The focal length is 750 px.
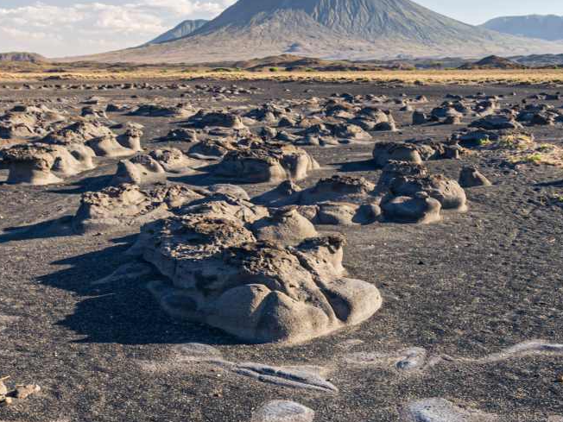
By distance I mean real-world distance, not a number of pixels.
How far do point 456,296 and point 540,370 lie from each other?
2.03 m

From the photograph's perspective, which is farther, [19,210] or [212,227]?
[19,210]

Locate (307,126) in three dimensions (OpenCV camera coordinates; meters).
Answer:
(0.96, -2.99, 26.39)

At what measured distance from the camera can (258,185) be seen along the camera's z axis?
15486 mm

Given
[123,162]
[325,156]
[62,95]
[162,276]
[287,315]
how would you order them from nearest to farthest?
[287,315], [162,276], [123,162], [325,156], [62,95]

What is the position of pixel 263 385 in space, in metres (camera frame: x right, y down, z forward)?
(-0.13, 1.34, 5.72)

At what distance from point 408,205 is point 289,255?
4556mm

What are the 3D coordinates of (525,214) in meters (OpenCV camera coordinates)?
(4.04, 0.06, 12.16)

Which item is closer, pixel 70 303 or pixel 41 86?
pixel 70 303

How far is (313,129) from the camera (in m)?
23.8

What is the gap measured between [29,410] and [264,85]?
194 feet

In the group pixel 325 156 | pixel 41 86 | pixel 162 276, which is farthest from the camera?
pixel 41 86

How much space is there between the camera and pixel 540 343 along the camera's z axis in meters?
6.48

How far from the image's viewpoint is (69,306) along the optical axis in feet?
24.9

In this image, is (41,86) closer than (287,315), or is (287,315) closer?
(287,315)

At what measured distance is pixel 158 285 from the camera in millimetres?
7976

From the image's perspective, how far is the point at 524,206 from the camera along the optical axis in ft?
41.9

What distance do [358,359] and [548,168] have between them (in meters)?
12.1

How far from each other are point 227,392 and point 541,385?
7.89 feet

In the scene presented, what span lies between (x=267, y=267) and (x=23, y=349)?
228 cm

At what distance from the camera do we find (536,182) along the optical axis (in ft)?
49.5

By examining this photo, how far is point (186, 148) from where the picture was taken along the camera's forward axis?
68.0 feet

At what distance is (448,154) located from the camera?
63.3ft
